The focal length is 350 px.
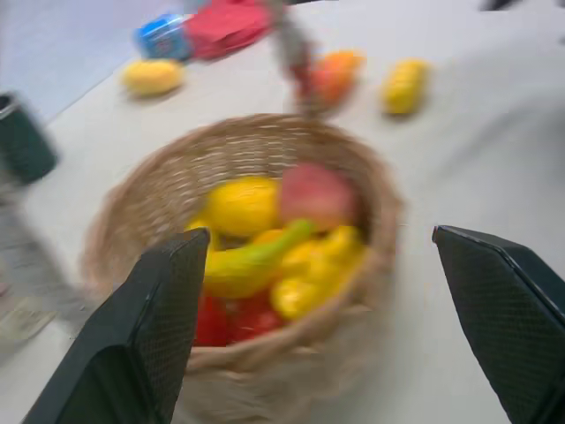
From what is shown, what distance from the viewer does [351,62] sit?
425 mm

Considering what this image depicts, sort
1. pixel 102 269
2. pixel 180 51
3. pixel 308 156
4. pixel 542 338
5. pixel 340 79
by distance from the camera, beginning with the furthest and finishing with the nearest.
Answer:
pixel 180 51, pixel 340 79, pixel 308 156, pixel 102 269, pixel 542 338

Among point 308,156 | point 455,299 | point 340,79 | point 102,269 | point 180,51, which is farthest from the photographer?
point 180,51

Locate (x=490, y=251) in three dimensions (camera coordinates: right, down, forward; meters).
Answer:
(0.045, 0.008, 0.075)

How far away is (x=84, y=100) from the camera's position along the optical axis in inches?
25.13

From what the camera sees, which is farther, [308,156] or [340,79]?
[340,79]

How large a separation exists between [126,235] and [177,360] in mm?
181

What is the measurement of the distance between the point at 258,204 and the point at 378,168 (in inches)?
4.11

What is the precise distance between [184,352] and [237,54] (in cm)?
64.3

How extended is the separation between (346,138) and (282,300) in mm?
120

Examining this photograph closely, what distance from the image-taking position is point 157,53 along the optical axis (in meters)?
0.619

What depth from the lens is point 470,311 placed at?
0.084 meters

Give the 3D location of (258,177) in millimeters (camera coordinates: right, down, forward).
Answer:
(-21, -31, 301)

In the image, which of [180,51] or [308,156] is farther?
[180,51]

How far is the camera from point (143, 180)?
0.842 ft

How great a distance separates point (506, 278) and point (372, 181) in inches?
6.09

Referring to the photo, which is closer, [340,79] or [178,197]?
[178,197]

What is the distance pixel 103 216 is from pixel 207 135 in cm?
10.5

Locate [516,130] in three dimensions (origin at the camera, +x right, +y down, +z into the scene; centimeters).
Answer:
(22.8, -8.2, 33.6)

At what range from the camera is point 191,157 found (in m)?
0.284

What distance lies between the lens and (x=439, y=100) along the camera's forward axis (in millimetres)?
397

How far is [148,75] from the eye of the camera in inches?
21.97

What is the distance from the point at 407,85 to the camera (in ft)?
1.223
